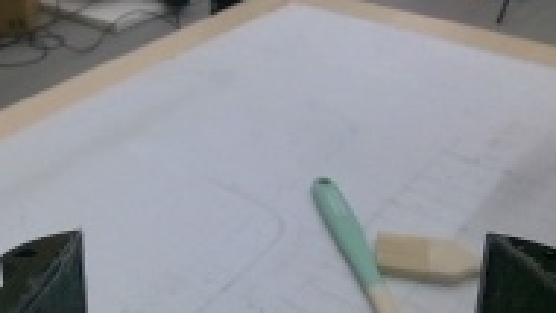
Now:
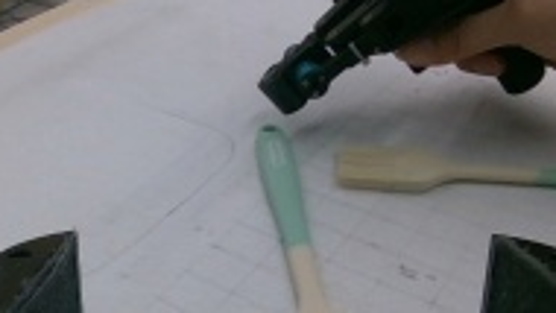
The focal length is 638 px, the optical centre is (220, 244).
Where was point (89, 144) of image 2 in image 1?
[150, 213]
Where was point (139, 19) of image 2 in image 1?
[192, 83]
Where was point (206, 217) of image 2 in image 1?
[257, 294]
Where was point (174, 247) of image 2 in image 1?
out of view
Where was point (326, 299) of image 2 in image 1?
out of view
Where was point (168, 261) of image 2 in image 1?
out of view
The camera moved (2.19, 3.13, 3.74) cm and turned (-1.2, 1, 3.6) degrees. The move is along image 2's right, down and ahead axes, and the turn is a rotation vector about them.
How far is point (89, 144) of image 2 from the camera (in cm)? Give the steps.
Same point in image 1: (150, 213)
Lens distortion: small
With the camera's turn undone = (150, 213) rotated by (1.2, -1, -3.6) degrees = (136, 204)
Parallax in y = 204 − 144 = 60 px
Pixels from centre = 204 − 244 = -40 px
Depth = (focal length × move down − pixels from centre × move ahead) ÷ parallax = (638 × 3.13 − (-40) × 3.74) ÷ 60 = (1996.94 − (-149.6)) ÷ 60 = 2146.54 ÷ 60 = 35.8 cm
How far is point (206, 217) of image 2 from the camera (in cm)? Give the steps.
Same point in image 1: (257, 294)
Lens distortion: small
With the camera's turn undone = (257, 294) rotated by (1.2, -1, -3.6) degrees = (248, 278)
Parallax in y = 278 − 217 = 61 px
Pixels from centre = 278 − 244 = 34 px
Depth = (focal length × move down − pixels from centre × move ahead) ÷ parallax = (638 × 3.13 − 34 × 3.74) ÷ 61 = (1996.94 − 127.16) ÷ 61 = 1869.78 ÷ 61 = 30.7 cm
